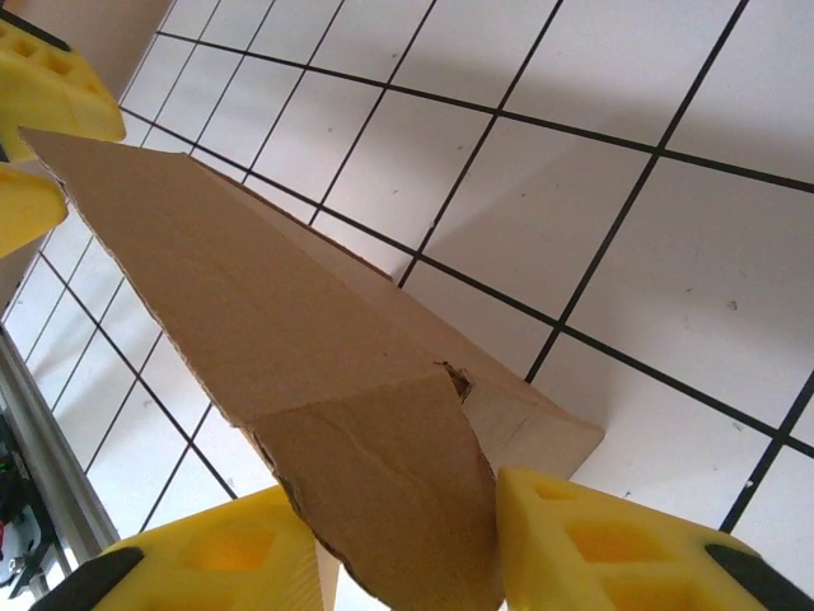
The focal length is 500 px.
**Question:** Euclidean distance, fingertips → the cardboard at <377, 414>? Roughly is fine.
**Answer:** around 2 centimeters

